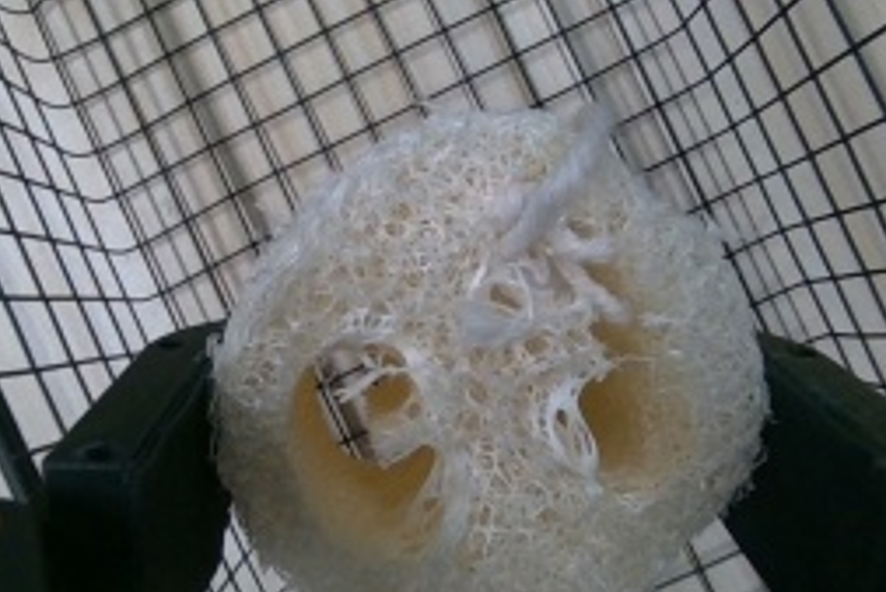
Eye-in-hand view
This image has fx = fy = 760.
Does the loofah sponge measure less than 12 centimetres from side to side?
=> yep
